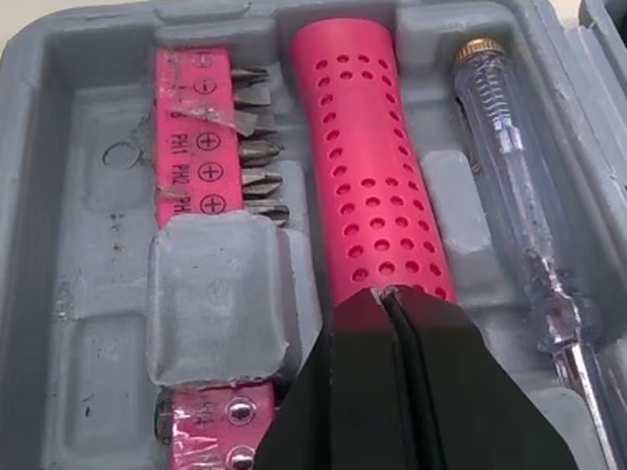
For this image, determine the depth of pixel (x=151, y=459). In centimetres, please. No need to be exact. Answer in JSON.
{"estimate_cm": 10}

Relative to the camera, is pixel (x=493, y=90) farther off than pixel (x=341, y=460)? Answer in JSON.
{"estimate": true}

Depth estimate for pixel (x=67, y=126), please. In centimetres, please. No need to be exact. Answer in JSON.
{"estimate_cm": 15}

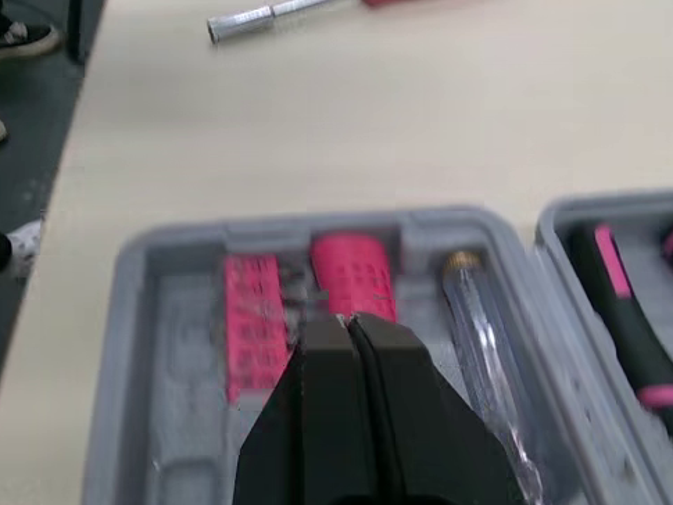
For this image, determine the depth of pixel (x=171, y=70). In centimetres, please. No need to be exact. Answer in JSON.
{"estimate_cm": 26}

Relative to the camera, is pixel (x=527, y=421) farther off than pixel (x=107, y=32)? Answer in JSON.
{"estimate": false}

Depth estimate for pixel (x=224, y=217), please. In centimetres, please. No need to be exact. Answer in JSON.
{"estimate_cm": 20}

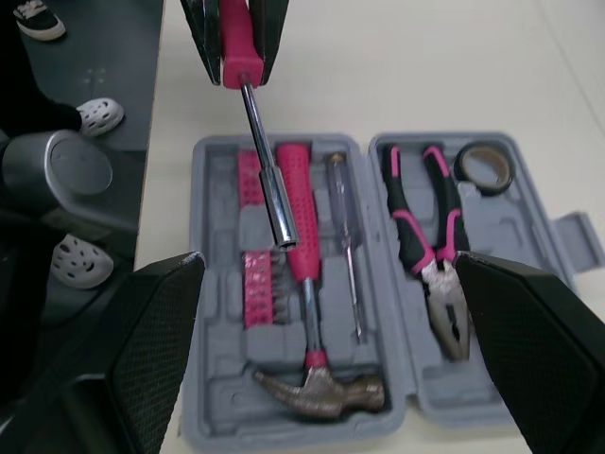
For this image, determine the depth of pixel (x=263, y=42). In centimetres, please. No need to be exact. Answer in JSON.
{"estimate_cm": 17}

Relative to the camera, is pixel (x=140, y=363) farther off than pixel (x=207, y=230)? Answer in JSON.
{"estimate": false}

Depth estimate for pixel (x=268, y=347), please. In centimetres, please. No need to be exact. Answer in JSON.
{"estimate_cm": 21}

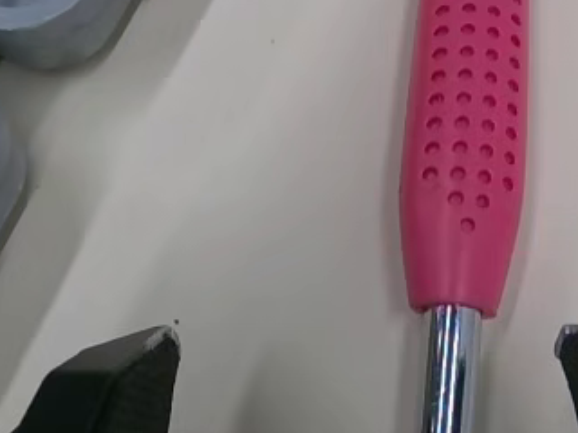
For this image, determine the depth of pixel (x=349, y=174). In centimetres, please. No need to be exact. Answer in JSON.
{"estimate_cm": 14}

Relative to the camera, is pixel (x=512, y=345) farther off than pixel (x=132, y=370)? Answer in JSON.
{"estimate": true}

Depth estimate for pixel (x=4, y=379), please. In centimetres, please. No need to be exact. Answer in JSON.
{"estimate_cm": 13}

